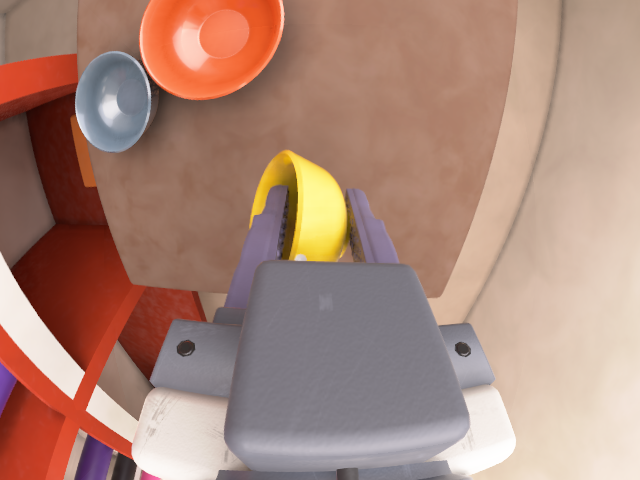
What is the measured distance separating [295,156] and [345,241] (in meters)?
0.051

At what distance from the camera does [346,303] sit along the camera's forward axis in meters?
0.043

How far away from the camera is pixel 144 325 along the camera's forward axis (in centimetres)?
115.9

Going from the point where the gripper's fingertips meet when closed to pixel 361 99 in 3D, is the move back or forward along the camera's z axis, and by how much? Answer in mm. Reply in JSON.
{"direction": "forward", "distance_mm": 69}

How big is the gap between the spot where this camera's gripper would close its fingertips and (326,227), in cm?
5.6

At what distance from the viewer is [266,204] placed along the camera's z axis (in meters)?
0.141

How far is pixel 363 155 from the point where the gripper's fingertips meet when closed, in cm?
12.7

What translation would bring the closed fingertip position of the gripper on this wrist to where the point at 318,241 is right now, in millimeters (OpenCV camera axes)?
(1, 26, -54)

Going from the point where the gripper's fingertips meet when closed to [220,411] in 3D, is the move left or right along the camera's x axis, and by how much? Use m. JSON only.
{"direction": "left", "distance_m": 0.017}

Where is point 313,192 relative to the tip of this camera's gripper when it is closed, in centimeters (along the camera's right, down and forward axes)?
(-0.1, 0.6, -5.5)

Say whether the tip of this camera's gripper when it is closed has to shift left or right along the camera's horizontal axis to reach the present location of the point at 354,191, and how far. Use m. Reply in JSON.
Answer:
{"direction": "right", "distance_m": 0.022}

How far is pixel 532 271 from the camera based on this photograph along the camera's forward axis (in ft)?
3.564

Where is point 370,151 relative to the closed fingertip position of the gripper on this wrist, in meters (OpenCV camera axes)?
(0.053, -0.064, 0.099)

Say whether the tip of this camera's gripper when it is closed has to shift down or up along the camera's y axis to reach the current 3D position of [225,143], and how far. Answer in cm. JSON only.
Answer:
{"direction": "up", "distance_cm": 7.3}

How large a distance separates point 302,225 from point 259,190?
2.72 inches

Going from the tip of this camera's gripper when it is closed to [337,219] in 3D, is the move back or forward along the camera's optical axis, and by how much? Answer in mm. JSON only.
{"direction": "back", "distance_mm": 48}

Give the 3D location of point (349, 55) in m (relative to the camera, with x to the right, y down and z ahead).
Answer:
(0.027, -0.168, 0.212)

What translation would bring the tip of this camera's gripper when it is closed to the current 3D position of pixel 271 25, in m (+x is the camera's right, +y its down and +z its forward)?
(-0.038, -0.152, 0.010)

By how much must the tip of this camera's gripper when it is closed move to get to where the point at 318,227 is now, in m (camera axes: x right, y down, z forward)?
(0.001, 0.020, -0.055)

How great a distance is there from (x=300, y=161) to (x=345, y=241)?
48mm
